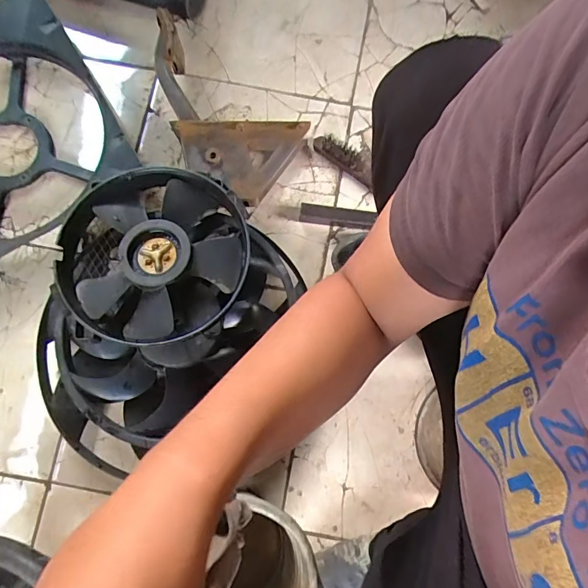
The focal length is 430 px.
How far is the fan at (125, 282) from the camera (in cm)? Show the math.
Edges: (56, 262), (248, 262)
Real span ≈ 32.7 cm
Span in the image = 248 - 56 = 192 px
Distance from the camera = focal length · real span / span in the image = 430 · 32.7 / 192 = 73.2 cm
